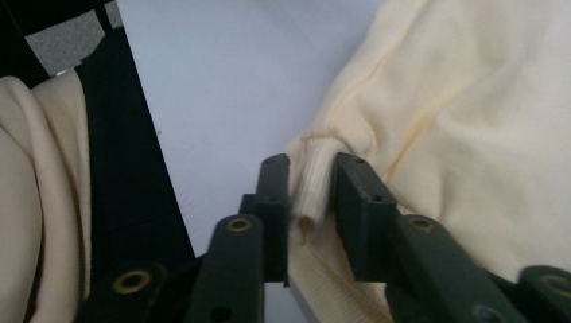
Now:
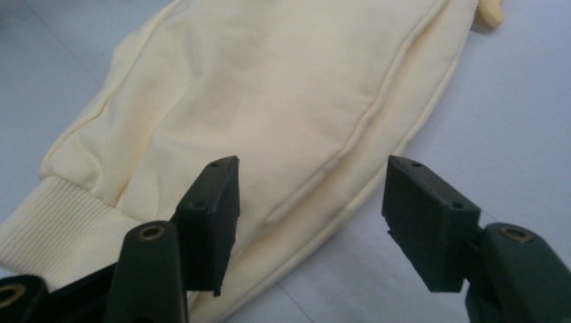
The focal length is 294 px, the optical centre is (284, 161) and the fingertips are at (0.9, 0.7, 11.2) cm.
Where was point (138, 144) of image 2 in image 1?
[410, 125]
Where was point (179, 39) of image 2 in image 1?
[472, 9]
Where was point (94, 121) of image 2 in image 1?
[369, 86]
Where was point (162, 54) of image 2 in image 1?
[450, 23]
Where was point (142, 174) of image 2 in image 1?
[422, 161]
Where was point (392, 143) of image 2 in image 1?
out of view
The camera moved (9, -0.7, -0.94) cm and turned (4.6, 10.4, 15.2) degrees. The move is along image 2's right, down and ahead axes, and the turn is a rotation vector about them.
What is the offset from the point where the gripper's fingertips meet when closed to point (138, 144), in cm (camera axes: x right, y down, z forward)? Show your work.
Same point in image 1: (410, 125)
Lens distortion: small
Corrected for the turn = (410, 125) rotated by (-4.6, -10.4, -15.2) degrees = (341, 127)
Disparity in x = 341 - 138 = 203 px
Pixels from centre = 341 - 284 = 57 px
Depth = (focal length × move right - pixels from centre × move ahead) / disparity = (294 × 9 - 57 × (-0.94)) / 203 = (2646 - (-53.58)) / 203 = 2699.58 / 203 = 13.3 cm
Right of the camera = (x - centre x) × depth / focal length = (138 - 284) × 13.3 / 294 = -6.6 cm
Down from the camera = (y - centre y) × depth / focal length = (144 - 161) × 13.3 / 294 = -0.8 cm
Offset = (right, down, depth) - fingertips = (-6.6, -0.8, 13.3) - (0.9, 0.7, 11.2) = (-7.5, -1.5, 2.1) cm
Between the fingers? no
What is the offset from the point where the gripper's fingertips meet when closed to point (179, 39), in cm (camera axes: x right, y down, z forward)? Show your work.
Same point in image 1: (472, 9)
Lens distortion: small
Corrected for the turn = (472, 9) rotated by (-4.6, -10.4, -15.2) degrees = (362, 16)
Disparity in x = 362 - 179 = 183 px
Pixels from centre = 362 - 284 = 78 px
Depth = (focal length × move right - pixels from centre × move ahead) / disparity = (294 × 9 - 78 × (-0.94)) / 183 = (2646 - (-73.32)) / 183 = 2719.32 / 183 = 14.9 cm
Right of the camera = (x - centre x) × depth / focal length = (179 - 284) × 14.9 / 294 = -5.3 cm
Down from the camera = (y - centre y) × depth / focal length = (39 - 161) × 14.9 / 294 = -6.2 cm
Offset = (right, down, depth) - fingertips = (-5.3, -6.2, 14.9) - (0.9, 0.7, 11.2) = (-6.2, -6.9, 3.7) cm
Between the fingers? no
